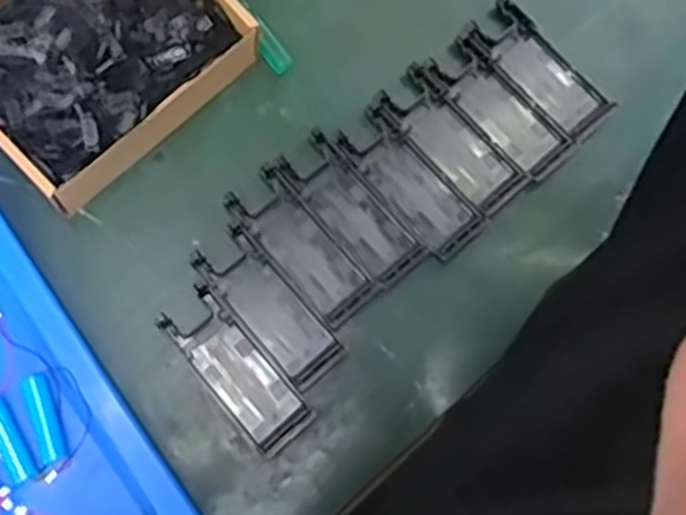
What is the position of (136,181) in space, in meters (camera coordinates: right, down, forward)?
(-0.130, -0.048, 0.535)

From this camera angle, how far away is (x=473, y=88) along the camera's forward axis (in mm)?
562

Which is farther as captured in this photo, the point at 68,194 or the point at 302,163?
the point at 302,163

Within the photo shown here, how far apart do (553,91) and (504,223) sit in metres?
0.099

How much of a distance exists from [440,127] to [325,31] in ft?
0.320

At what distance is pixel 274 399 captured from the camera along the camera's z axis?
1.663ft

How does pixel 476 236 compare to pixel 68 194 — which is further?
pixel 476 236

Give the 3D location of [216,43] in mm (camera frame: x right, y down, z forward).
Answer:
(-77, -130, 517)

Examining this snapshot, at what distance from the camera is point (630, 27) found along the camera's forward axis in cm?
60.1

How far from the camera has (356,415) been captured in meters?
0.509

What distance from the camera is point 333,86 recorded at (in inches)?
21.66

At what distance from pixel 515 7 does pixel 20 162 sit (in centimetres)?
33.1

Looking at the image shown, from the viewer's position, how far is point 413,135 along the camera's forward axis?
1.807ft

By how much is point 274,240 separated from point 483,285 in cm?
12.8

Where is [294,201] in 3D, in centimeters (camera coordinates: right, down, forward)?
(-3.0, -3.5, 53.3)

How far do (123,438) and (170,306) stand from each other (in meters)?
0.089

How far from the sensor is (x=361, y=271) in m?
0.529

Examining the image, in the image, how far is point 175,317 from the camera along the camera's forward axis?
0.513 metres

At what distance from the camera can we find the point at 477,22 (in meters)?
0.585

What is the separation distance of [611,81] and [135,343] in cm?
34.4

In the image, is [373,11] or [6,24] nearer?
[6,24]
